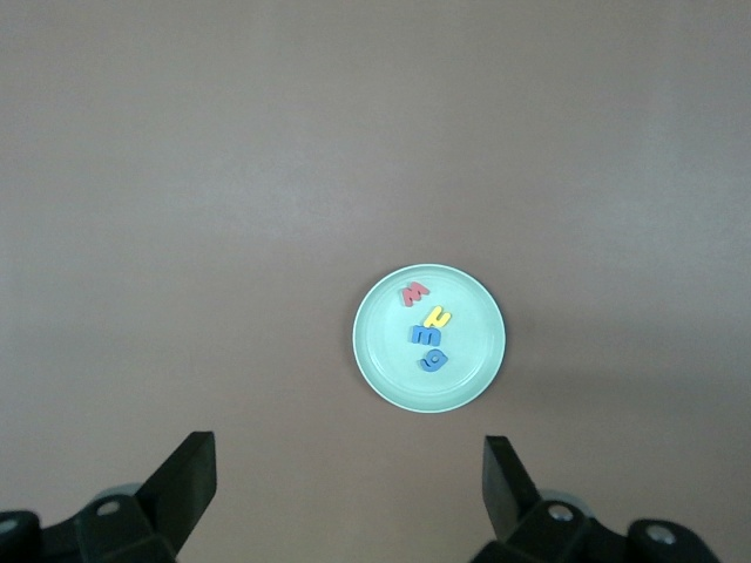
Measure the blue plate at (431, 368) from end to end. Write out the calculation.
True size ≈ 19.9 cm
Endpoints: (353, 338), (505, 338)
Apparent size = 505 − 353 = 152 px
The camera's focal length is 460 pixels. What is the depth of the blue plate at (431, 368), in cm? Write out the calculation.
Depth = focal length × true size ÷ apparent size = 460 × 19.9 ÷ 152 = 60.2 cm
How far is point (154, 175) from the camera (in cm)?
63.7
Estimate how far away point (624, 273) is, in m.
0.60
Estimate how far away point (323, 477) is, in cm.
65.6
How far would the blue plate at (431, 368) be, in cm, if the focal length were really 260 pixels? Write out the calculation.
Depth = focal length × true size ÷ apparent size = 260 × 19.9 ÷ 152 = 34.0 cm
